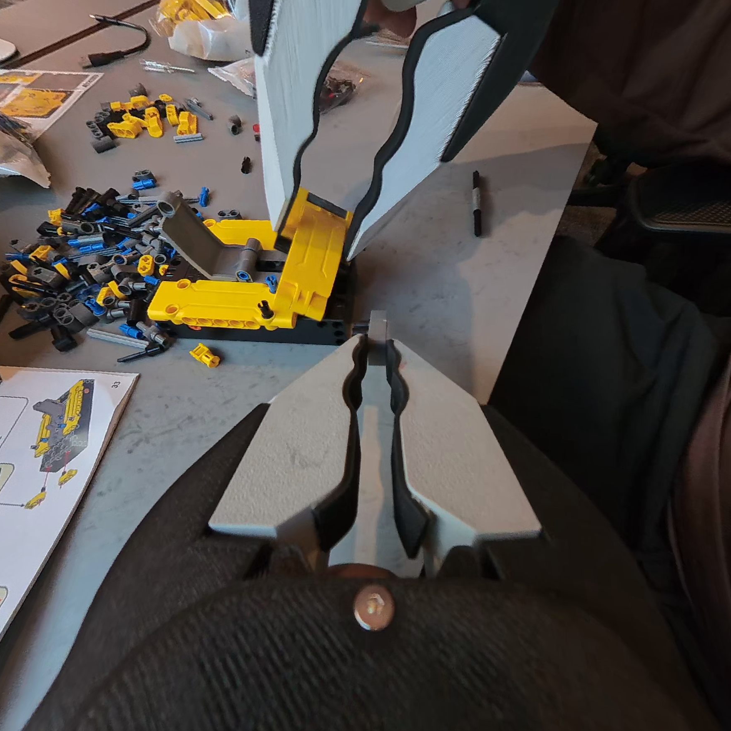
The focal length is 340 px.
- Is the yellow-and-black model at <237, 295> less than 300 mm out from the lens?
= Yes.
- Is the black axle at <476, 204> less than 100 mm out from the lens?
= No.
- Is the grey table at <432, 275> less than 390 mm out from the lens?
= Yes.
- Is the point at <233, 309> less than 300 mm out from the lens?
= Yes.
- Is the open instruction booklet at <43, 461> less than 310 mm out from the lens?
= Yes.
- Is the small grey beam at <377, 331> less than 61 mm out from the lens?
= No.
